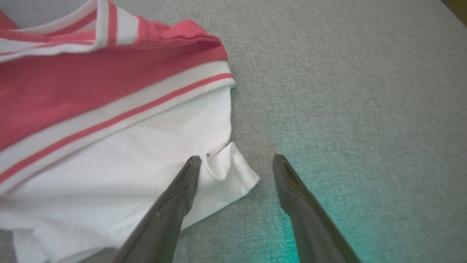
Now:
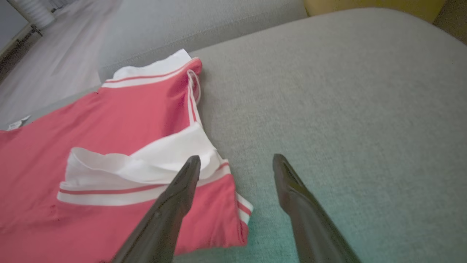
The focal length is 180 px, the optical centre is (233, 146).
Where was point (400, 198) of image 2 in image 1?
[391, 162]
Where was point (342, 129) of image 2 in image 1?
[338, 76]
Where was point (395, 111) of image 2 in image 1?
[397, 67]
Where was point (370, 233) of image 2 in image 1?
[355, 199]
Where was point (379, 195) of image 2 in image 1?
[370, 157]
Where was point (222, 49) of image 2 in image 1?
out of view
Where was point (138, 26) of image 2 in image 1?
out of view
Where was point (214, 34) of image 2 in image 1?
out of view
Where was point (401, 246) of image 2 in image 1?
[386, 215]
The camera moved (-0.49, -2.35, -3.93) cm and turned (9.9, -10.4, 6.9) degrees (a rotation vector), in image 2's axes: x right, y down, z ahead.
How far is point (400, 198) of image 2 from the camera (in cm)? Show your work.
Same point in image 1: (391, 162)
Lens distortion: too large to triangulate
Estimated depth ≈ 12.3 cm
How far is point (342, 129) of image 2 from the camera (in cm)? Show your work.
Same point in image 1: (338, 76)
Lens distortion: small
With the camera's turn undone = (338, 76) rotated by (-9.9, 10.4, -6.9) degrees = (371, 89)
Shift in y = 89 - 129 = -40 px
Pixels from centre = 89 - 146 = -57 px
Depth = (focal length × move down - pixels from centre × move ahead) / shift = (180 × (-2.35) - (-57) × (-3.93)) / (-40) = (-423 - 224.01) / (-40) = -647.01 / (-40) = 16.2 cm
